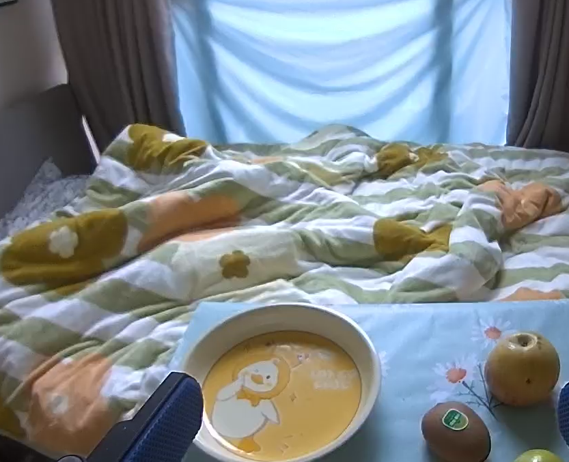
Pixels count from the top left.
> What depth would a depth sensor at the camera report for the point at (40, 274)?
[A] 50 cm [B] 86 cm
B
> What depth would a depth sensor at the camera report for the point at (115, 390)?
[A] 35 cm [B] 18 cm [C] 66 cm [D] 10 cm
C
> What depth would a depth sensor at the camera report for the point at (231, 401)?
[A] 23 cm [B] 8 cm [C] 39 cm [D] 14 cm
C
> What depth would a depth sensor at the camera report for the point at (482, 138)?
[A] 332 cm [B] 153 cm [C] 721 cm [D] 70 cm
B
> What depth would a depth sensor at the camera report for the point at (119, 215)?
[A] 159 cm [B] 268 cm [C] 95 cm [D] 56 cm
C
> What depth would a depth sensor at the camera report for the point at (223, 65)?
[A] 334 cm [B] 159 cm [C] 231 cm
B
